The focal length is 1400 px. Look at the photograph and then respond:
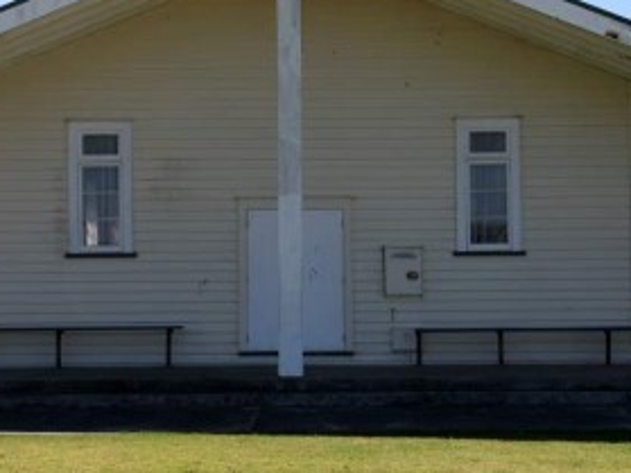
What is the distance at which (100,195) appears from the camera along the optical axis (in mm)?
17473

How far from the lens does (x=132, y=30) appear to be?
57.0 ft

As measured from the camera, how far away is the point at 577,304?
17391 millimetres

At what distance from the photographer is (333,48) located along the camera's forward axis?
1733 cm

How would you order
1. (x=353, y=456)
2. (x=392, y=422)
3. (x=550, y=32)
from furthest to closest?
1. (x=550, y=32)
2. (x=392, y=422)
3. (x=353, y=456)

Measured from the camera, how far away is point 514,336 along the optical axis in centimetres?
1745

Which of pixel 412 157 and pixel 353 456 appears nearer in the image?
pixel 353 456

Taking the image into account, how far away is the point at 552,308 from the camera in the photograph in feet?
57.0

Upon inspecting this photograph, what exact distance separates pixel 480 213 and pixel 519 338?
1.62 metres

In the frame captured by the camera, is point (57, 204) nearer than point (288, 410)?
No

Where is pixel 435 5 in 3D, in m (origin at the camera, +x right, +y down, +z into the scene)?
(1.49, -2.87, 17.31)

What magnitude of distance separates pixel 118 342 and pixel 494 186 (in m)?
5.07

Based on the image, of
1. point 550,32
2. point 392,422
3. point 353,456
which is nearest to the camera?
point 353,456

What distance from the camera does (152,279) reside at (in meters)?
17.4

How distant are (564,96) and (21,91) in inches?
267

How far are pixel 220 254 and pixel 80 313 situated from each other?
1.89m

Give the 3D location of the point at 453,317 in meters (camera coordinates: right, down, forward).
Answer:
(1.71, 1.01, 17.39)

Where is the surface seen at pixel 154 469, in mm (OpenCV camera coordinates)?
(-1164, 1687, 10156)

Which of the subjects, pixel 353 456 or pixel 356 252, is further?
pixel 356 252

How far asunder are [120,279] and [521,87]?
553cm

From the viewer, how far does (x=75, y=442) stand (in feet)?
39.7

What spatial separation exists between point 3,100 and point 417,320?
585 cm

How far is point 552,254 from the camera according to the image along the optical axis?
1737 centimetres
